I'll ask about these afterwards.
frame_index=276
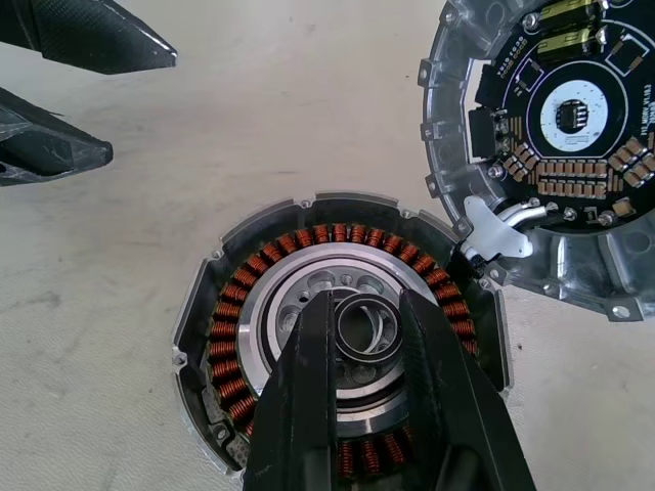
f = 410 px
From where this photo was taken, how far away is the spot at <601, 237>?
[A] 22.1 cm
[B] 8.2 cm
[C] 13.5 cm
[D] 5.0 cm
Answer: B
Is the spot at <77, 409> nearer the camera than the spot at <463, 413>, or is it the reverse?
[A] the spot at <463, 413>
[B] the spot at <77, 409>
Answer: A
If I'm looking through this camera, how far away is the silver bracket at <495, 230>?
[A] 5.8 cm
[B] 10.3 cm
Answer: B
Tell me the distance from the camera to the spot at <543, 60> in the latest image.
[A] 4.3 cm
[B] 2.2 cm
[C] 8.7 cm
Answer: C
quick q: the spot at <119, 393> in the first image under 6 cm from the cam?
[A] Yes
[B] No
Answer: B
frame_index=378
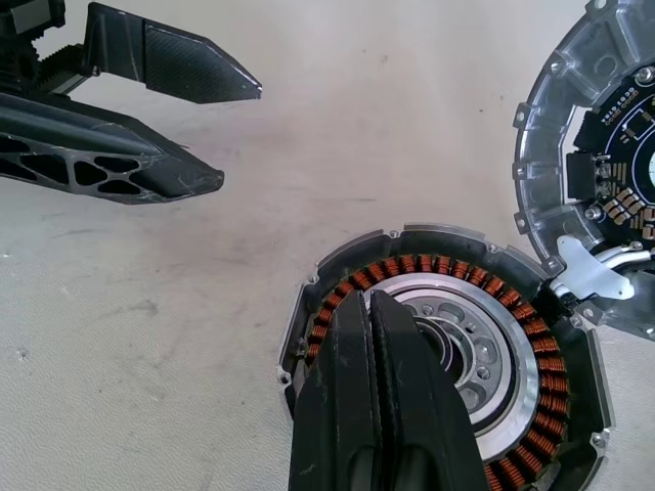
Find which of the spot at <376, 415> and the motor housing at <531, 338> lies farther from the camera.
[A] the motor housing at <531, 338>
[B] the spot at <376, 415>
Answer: A
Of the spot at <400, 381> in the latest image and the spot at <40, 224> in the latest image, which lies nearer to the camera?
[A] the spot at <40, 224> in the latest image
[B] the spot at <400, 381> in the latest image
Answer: B
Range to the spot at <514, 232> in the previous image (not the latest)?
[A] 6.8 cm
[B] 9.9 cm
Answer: B
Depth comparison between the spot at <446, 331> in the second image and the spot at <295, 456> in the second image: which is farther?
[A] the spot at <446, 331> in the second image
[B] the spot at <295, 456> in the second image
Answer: A
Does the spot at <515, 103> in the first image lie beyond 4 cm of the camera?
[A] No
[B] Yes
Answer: B
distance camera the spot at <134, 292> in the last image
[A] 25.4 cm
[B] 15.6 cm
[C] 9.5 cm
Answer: B
